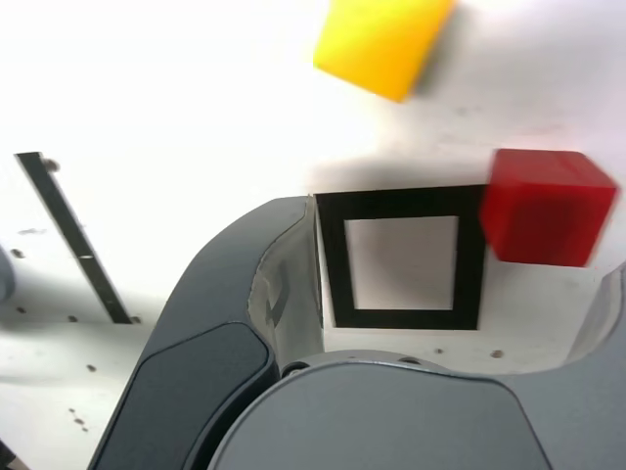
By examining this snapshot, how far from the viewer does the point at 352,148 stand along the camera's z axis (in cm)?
20.2

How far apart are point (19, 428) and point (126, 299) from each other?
0.34 metres

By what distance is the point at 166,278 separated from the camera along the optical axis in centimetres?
27.9

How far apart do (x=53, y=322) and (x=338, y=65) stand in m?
0.34

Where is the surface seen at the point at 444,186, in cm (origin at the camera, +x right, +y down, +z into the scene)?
(7.2, -2.6, 20.4)

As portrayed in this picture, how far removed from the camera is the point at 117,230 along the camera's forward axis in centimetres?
26.3

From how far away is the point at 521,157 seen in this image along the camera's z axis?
179 mm

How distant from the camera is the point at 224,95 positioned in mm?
199

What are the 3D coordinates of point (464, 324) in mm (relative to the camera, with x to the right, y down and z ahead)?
(102, 59, 253)

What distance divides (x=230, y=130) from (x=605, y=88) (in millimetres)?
179

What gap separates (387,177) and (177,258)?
0.15m

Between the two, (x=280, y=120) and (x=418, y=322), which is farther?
(x=418, y=322)

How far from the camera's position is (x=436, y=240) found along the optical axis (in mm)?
222

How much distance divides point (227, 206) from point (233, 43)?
0.09 meters

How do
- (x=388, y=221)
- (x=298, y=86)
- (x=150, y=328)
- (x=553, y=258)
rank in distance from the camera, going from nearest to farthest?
(x=553, y=258)
(x=298, y=86)
(x=388, y=221)
(x=150, y=328)

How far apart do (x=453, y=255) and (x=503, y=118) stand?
3.20 inches

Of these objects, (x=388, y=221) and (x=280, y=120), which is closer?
(x=280, y=120)

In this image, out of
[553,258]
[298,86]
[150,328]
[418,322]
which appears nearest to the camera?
[553,258]

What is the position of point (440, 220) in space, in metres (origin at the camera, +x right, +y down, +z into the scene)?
(0.074, -0.008, 0.215)

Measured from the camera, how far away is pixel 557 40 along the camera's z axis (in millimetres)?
160

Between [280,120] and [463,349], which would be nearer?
[280,120]

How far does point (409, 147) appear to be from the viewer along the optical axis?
19.6 cm

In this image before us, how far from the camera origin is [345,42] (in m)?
0.14
